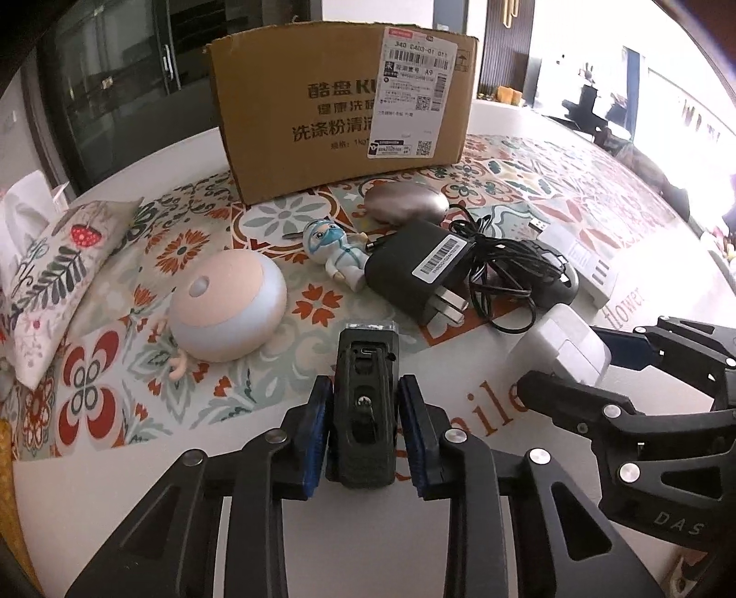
Is it the case that the point at (x=234, y=331) lies farther from the camera than the point at (x=259, y=90)? Answer yes or no. -> no
the point at (x=206, y=498) or the point at (x=294, y=510) nearer to camera
Reply in plain English. -> Looking at the point at (x=206, y=498) and the point at (x=294, y=510), the camera sits closer to the point at (x=206, y=498).
camera to the point at (x=488, y=115) distance pls
Reply in plain English. -> The estimated depth of the point at (x=488, y=115) from the camera is 483mm.
In this picture, how far from the camera is the point at (x=580, y=263)? Reply in plain English. -> The camera sees the point at (x=580, y=263) at a depth of 167mm.
Now find how far the point at (x=294, y=510) is from the point at (x=488, y=115). Reply in plain English. -> The point at (x=488, y=115) and the point at (x=294, y=510) are 728mm apart.
